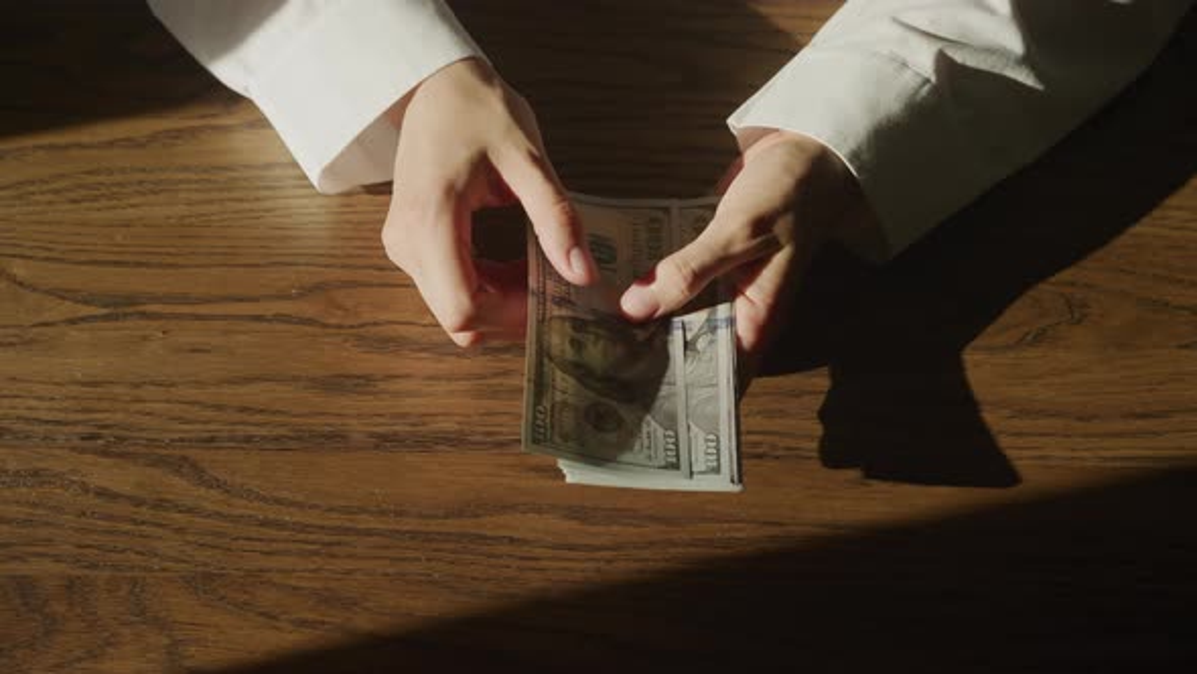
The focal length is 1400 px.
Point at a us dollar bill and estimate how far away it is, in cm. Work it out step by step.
Position in the image: (627, 364)
Edge pixels: (607, 199), (650, 488)
Apparent size = sqrt((650 - 607)^2 + (488 - 199)^2) = 292 px
Physical size ≈ 13.0 cm
Depth = focal length * physical size / apparent size = 1400 * 13.0 / 292 = 62.3 cm
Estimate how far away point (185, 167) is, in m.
0.720
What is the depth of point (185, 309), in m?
0.672
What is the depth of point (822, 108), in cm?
65.3
